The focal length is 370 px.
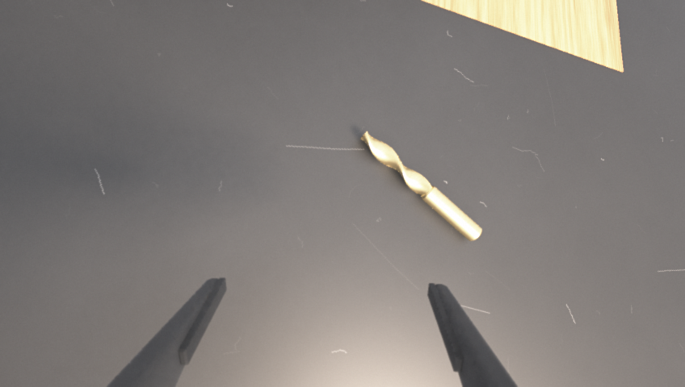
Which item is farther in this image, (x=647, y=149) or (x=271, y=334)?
(x=647, y=149)

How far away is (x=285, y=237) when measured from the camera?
0.583 ft

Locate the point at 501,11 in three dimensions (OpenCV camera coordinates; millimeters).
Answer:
(110, -126, 257)

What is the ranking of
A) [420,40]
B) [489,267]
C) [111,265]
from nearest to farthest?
[111,265] < [489,267] < [420,40]

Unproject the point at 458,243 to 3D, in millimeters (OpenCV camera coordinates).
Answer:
(64, 27, 206)

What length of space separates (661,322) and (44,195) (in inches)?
13.67

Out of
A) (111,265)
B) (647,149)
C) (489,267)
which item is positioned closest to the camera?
(111,265)

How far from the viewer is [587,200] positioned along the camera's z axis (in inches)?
9.54

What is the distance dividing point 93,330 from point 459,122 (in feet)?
0.689

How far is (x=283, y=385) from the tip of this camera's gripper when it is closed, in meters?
0.080

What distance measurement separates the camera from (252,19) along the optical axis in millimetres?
198

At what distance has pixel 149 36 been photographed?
0.180 m

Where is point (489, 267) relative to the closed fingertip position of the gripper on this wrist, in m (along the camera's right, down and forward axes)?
(0.087, 0.014, 0.097)

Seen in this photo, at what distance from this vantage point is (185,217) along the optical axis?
16.6 centimetres

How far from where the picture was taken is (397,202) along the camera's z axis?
20.0 cm

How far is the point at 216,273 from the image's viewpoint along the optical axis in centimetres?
16.5

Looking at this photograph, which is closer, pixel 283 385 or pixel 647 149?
pixel 283 385

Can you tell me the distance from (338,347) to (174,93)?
0.143 metres

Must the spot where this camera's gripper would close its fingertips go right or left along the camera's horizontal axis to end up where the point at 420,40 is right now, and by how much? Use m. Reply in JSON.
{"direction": "right", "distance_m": 0.053}

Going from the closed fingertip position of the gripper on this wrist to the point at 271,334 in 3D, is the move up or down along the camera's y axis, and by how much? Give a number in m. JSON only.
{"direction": "down", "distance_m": 0.036}

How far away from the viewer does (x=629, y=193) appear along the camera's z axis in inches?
10.06

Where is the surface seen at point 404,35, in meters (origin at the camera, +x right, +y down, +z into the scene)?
(0.038, -0.097, 0.227)

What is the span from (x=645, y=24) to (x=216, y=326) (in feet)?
1.277

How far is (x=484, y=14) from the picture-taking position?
251mm

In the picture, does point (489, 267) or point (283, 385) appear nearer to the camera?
point (283, 385)

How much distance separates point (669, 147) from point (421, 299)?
240mm

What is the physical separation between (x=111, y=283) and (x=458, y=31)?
0.782ft
